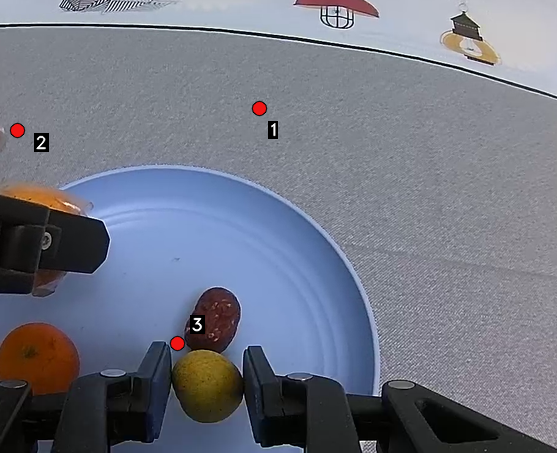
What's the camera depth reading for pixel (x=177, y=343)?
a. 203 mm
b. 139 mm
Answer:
a. 203 mm
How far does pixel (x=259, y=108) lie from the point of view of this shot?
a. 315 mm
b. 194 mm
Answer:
a. 315 mm
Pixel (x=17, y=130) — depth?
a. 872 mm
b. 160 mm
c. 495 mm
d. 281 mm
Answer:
d. 281 mm
